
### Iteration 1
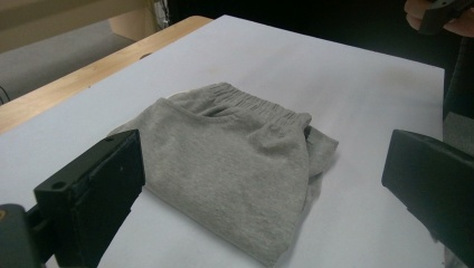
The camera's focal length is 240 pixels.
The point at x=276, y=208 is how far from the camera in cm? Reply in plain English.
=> The point at x=276, y=208 has a depth from the camera of 22.6 centimetres.
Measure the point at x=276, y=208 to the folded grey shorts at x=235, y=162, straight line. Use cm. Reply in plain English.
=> A straight line from the point at x=276, y=208 to the folded grey shorts at x=235, y=162 would be 6.4 centimetres long.
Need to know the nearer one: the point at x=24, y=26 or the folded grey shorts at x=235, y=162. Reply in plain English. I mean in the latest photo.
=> Between the point at x=24, y=26 and the folded grey shorts at x=235, y=162, the one more in the foreground is the folded grey shorts at x=235, y=162.
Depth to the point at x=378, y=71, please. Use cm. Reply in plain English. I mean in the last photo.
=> Judging by eye, the point at x=378, y=71 is 44.4 centimetres from the camera.

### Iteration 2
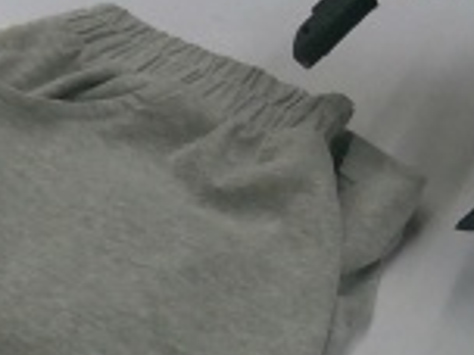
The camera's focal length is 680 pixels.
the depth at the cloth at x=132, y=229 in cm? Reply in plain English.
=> From the lens, the cloth at x=132, y=229 is about 25.0 centimetres away.

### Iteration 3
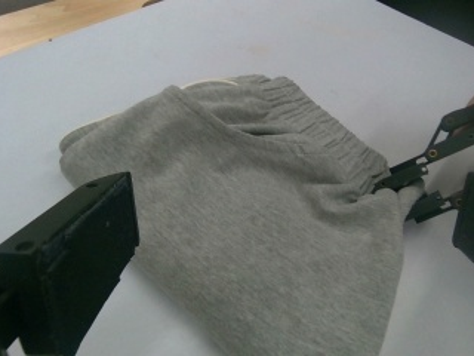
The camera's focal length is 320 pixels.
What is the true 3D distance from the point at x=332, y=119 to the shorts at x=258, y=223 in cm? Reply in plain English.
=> Measured in 3D, the distance from the point at x=332, y=119 to the shorts at x=258, y=223 is 11.1 centimetres.
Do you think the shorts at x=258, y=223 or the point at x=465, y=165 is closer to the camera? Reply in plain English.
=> Between the shorts at x=258, y=223 and the point at x=465, y=165, the lens is nearest to the shorts at x=258, y=223.
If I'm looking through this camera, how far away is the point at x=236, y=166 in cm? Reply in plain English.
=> The point at x=236, y=166 has a depth from the camera of 22.1 centimetres.
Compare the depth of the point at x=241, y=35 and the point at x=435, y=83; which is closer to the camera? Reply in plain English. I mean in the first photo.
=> The point at x=241, y=35 and the point at x=435, y=83 differ in depth, and the closer of them is the point at x=435, y=83.
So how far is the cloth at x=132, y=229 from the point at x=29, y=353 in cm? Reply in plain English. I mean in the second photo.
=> Measured point to point, the cloth at x=132, y=229 and the point at x=29, y=353 are 6.0 centimetres apart.
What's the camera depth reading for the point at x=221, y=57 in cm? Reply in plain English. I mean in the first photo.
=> Seen from the camera, the point at x=221, y=57 lies at a depth of 47.1 centimetres.
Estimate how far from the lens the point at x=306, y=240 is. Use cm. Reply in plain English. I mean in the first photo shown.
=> The z-distance from the camera to the point at x=306, y=240 is 22.8 centimetres.
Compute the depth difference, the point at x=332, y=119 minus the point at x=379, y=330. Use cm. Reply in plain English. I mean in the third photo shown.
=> The front-to-back separation from the point at x=379, y=330 back to the point at x=332, y=119 is 8.3 centimetres.
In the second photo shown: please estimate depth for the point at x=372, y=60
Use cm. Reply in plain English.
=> The depth of the point at x=372, y=60 is 38.7 centimetres.
